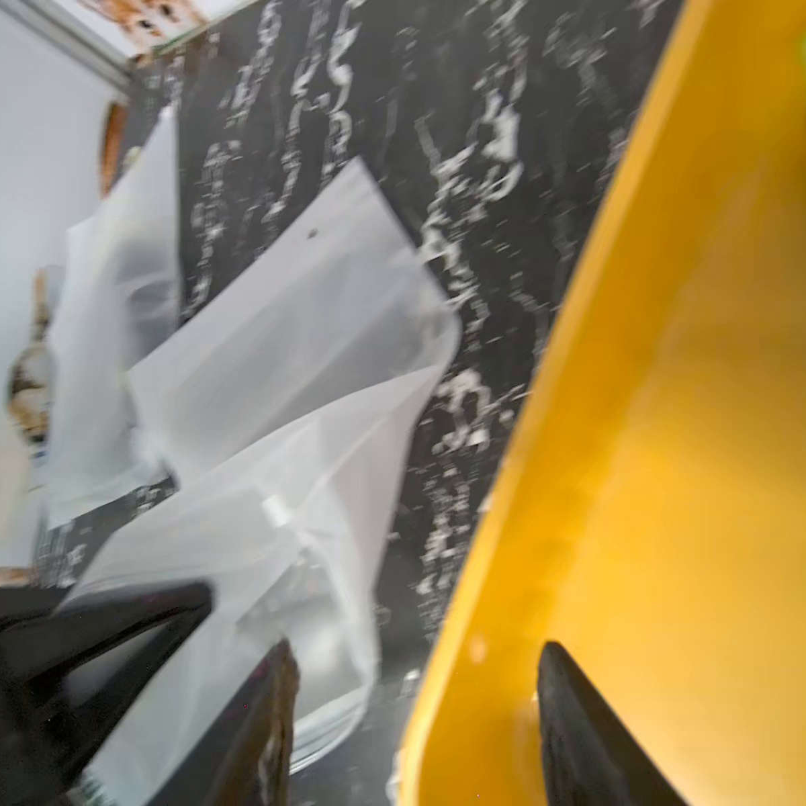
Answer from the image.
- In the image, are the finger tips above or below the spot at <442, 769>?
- above
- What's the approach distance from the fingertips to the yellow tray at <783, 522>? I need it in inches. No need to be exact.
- approximately 3 in
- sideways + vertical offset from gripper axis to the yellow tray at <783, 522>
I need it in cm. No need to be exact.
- right: 13 cm, down: 2 cm
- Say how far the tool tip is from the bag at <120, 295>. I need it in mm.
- approximately 434 mm
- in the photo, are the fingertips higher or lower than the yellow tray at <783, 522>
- lower
